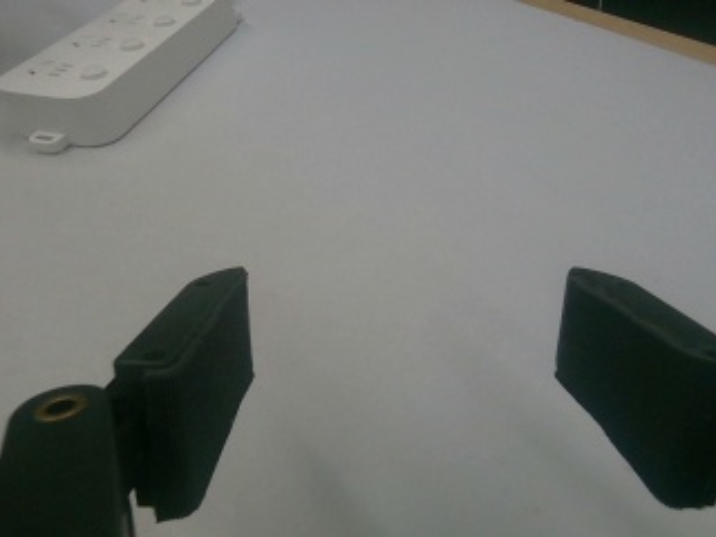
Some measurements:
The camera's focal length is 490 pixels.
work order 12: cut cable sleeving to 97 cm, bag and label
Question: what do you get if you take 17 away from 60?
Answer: 43

Question: From where this photo was taken, how far away is the strip at (x=117, y=61) (m)? A rough figure will do.
Answer: 0.30m

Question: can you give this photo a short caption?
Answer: open gripper over a pale, mostly bare surface

Question: Distance, the spot at (x=580, y=332) to the spot at (x=455, y=276) (m)? A rough figure will do.
Answer: 0.12m

Question: Please give distance of the spot at (x=352, y=426) from the strip at (x=117, y=61). Answer in m. A rough figure will do.
Answer: 0.27m

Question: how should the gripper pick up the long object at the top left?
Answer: close the jaws gently across its narrow width, keeping clear of the holes and buttons on top.

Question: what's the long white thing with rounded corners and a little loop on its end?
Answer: it looks like a power strip.

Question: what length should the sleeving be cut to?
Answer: 97 cm

